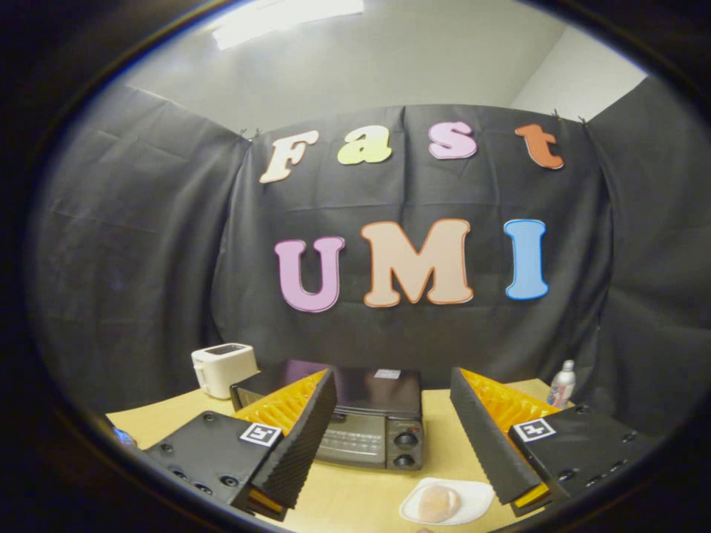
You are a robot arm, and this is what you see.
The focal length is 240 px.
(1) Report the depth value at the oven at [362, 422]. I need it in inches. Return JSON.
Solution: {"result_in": 11.4}
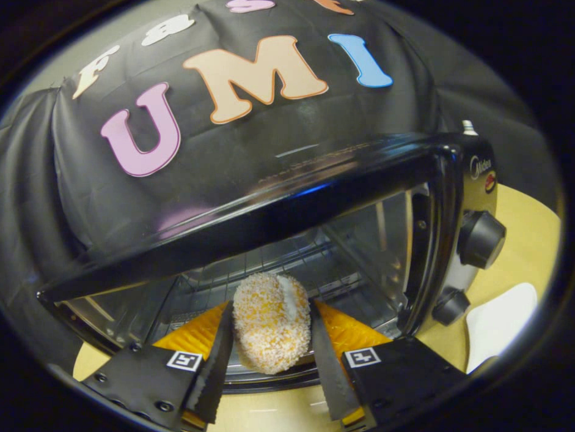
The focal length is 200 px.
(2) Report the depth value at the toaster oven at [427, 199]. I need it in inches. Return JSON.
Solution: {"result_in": 2.9}
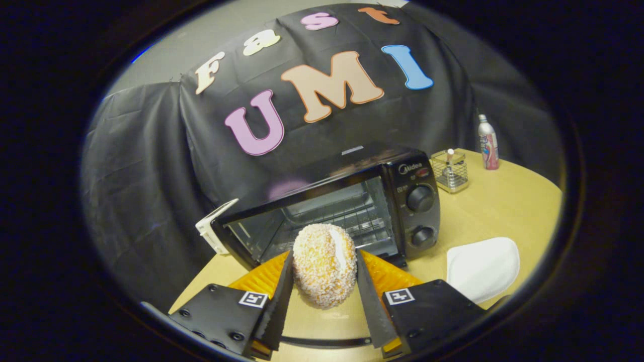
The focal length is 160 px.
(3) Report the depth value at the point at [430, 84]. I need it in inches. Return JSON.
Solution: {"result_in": 18.7}
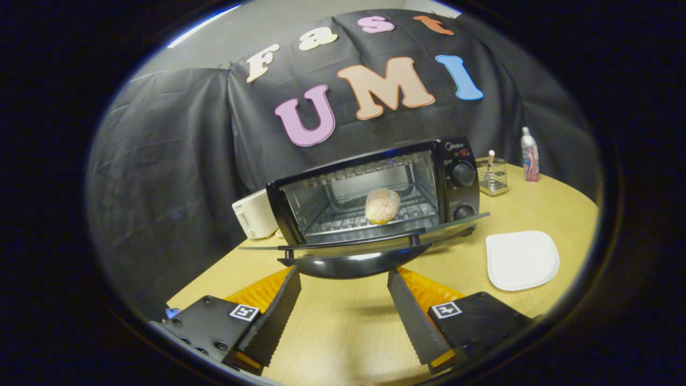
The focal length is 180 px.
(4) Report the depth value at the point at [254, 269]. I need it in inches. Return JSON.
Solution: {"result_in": 13.6}
